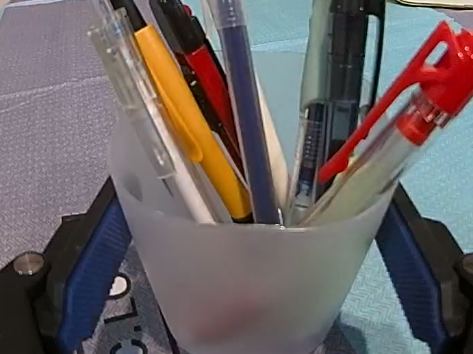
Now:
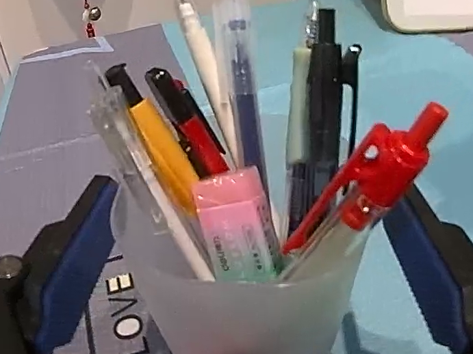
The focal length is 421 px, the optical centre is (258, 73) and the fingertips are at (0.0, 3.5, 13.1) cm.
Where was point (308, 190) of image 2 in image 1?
[325, 133]
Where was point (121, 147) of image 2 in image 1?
[124, 75]
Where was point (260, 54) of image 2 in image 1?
[252, 9]
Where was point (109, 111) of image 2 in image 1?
[112, 34]
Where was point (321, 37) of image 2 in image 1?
out of view
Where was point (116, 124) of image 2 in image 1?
[120, 49]
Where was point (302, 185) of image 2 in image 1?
[319, 128]
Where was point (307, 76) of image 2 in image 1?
[329, 5]
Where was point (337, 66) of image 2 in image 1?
out of view
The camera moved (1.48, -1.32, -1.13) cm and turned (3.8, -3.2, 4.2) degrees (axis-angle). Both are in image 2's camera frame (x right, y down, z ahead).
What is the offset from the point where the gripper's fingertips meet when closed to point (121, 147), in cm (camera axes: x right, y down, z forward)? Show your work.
Match in image 1: (124, 75)
Lens distortion: too large to triangulate
Depth by eye ≈ 11.3 cm
Right of the camera ≈ -3.9 cm
Down from the camera ≈ 2.1 cm
From the fingertips = (right, down, depth) - fingertips = (-3.9, 2.1, 11.3) - (0.0, 3.5, 13.1) = (-3.9, -1.4, -1.8) cm
Is that point where the fingertips would close? maybe
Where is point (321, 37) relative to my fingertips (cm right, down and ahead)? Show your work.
Match in image 1: out of view, so can't triangulate
Depth by eye ≈ 11.9 cm
Right of the camera = (x - centre x) × depth / focal length = (321 - 258) × 11.9 / 421 = 1.8 cm
Down from the camera = (y - centre y) × depth / focal length = (37 - 73) × 11.9 / 421 = -1.0 cm
From the fingertips = (right, down, depth) - fingertips = (1.8, -1.0, 11.9) - (0.0, 3.5, 13.1) = (1.8, -4.5, -1.2) cm
Is that point where the fingertips would close? no
